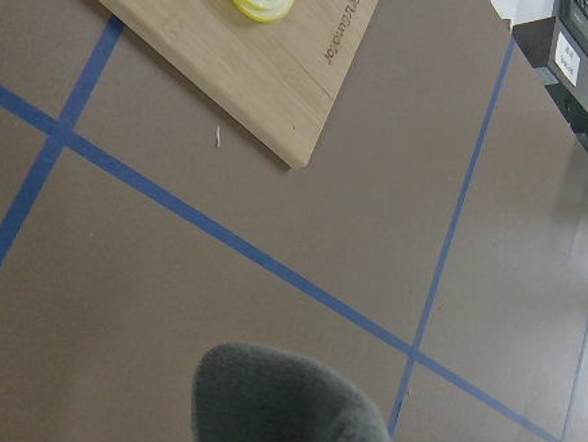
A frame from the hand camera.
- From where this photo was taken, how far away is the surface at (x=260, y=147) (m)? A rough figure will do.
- It's about 0.48 m away.
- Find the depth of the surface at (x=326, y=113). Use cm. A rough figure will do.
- Somewhere near 50 cm.
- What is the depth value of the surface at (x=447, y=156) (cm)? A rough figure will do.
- Roughly 65 cm.
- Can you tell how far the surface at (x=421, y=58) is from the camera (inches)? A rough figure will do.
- The surface at (x=421, y=58) sits about 24 in away.
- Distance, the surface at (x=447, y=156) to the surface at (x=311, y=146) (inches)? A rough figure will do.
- Somewhere around 8 in.
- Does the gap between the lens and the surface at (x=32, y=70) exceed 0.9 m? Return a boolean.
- false
